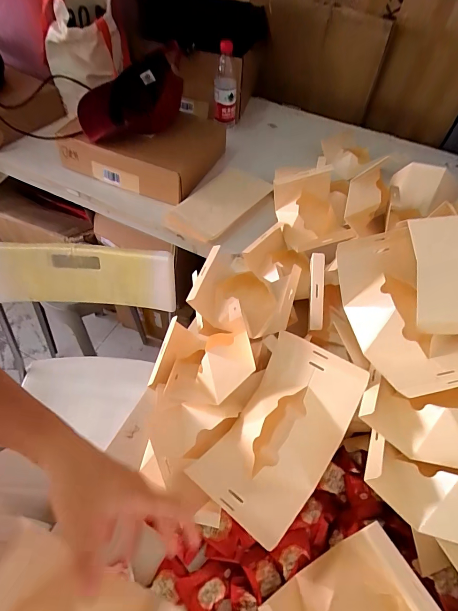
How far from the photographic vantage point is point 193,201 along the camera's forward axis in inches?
31.87

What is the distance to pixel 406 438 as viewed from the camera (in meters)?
0.379

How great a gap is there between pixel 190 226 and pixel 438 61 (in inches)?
36.34

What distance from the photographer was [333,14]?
1.112 metres

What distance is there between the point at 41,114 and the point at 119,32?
1.113 ft

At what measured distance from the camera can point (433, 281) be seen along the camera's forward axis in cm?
42.9

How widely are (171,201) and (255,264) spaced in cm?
28.0

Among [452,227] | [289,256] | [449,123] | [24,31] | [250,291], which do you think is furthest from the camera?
[449,123]

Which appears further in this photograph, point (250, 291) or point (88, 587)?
point (250, 291)

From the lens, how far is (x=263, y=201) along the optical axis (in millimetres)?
855

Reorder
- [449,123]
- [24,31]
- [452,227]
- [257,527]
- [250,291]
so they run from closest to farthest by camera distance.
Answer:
[257,527], [452,227], [250,291], [24,31], [449,123]

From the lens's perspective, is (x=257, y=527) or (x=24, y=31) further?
(x=24, y=31)

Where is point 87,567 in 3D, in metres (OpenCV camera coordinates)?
(-0.097, 0.181, 0.237)

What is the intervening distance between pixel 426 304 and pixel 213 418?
309 mm

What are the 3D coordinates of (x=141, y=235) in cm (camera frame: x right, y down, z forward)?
(-26.5, -21.4, 104.7)

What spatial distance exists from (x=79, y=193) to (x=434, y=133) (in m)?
1.153

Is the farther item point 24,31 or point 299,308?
point 24,31

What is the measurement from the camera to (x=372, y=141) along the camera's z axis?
100.9cm

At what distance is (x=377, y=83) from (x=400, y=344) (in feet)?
3.784

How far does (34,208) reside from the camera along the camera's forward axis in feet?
4.170

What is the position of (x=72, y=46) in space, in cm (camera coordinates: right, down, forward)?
(-38.0, -62.7, 83.4)

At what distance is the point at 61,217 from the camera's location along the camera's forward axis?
1255mm

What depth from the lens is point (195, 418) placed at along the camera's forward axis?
0.469m
